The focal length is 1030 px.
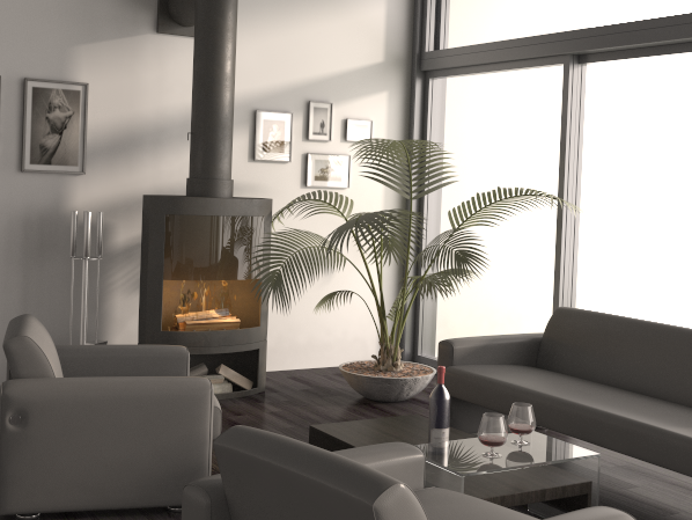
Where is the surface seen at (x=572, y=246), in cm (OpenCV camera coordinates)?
(143, -9, 648)

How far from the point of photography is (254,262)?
6.43m

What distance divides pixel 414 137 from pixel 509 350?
2469mm

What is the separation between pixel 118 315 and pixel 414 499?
4664 millimetres

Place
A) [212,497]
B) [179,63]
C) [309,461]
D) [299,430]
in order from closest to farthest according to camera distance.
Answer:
[309,461], [212,497], [299,430], [179,63]

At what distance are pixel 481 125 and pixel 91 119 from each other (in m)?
3.14

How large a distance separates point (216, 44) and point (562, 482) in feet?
11.5

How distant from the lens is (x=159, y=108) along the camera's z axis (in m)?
6.74

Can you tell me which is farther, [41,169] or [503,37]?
[503,37]

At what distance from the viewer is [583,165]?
8.71m

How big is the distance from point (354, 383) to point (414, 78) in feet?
8.22

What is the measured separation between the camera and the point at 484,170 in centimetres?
817

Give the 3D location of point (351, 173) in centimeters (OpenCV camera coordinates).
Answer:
(4, -64, 753)

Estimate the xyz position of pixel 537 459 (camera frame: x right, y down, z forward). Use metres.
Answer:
(0.73, 0.75, 3.94)

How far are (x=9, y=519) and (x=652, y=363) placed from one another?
3047mm

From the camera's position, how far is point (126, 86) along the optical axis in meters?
6.61

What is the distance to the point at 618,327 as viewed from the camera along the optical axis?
212 inches

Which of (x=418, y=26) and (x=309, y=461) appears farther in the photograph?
(x=418, y=26)

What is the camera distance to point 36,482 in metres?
4.05

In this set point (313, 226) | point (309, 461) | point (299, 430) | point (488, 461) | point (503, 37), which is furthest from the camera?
point (503, 37)

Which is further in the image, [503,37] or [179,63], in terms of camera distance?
[503,37]

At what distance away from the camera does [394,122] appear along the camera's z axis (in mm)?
7688

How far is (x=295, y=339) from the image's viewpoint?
742 centimetres
